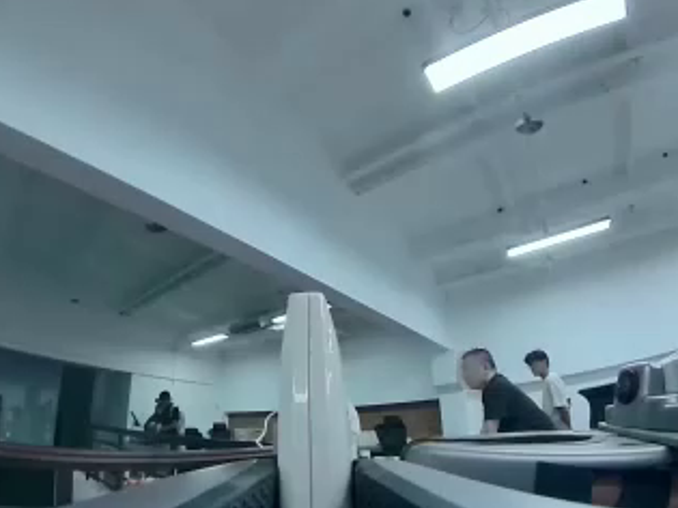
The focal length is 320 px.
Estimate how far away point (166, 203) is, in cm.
163.5
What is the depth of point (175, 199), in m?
1.69
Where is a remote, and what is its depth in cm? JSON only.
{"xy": [308, 448], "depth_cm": 9.7}
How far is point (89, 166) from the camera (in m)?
1.30
